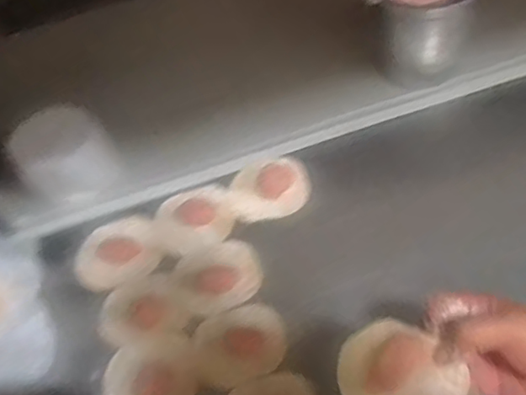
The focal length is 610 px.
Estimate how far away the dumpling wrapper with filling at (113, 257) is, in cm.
61.7
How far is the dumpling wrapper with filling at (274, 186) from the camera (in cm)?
64.8
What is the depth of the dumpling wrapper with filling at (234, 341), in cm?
58.0
